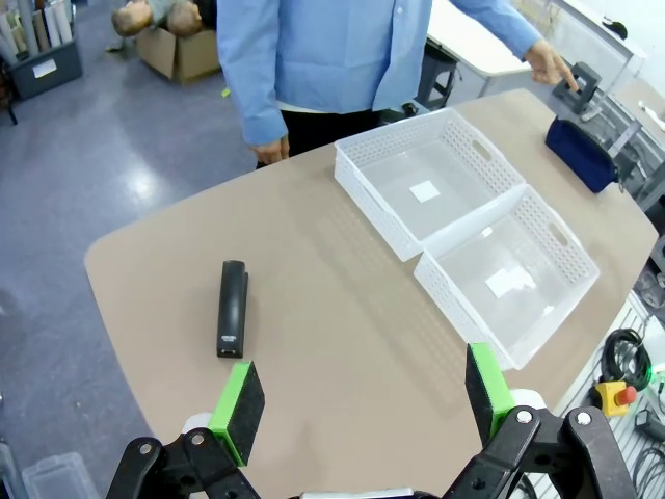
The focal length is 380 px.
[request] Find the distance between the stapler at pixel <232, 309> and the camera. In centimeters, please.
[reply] Approx. 43.6 centimeters.
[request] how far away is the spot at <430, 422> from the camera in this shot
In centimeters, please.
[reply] Approx. 45.5 centimeters.
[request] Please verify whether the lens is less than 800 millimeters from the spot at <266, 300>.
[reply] Yes.
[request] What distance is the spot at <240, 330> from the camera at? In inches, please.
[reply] Approx. 17.2 inches.
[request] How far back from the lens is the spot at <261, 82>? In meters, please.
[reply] Approx. 0.591 meters.
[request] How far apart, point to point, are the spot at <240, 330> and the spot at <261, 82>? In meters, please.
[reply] Approx. 0.414 meters.
